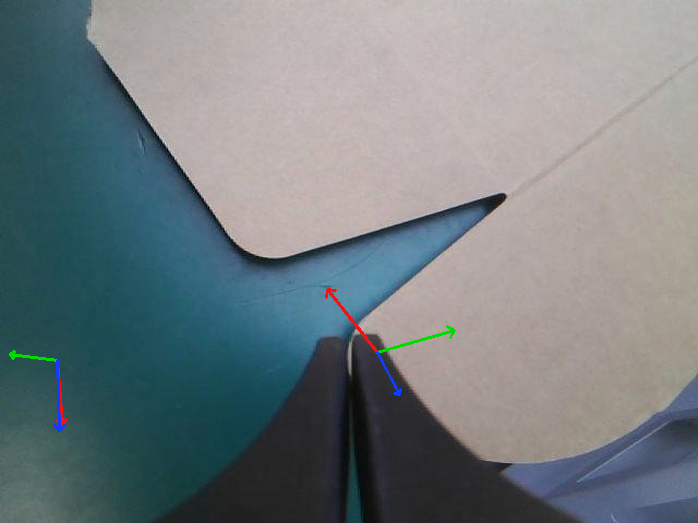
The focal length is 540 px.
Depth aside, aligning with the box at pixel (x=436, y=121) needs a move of 1.5 inches right and 1.5 inches up.
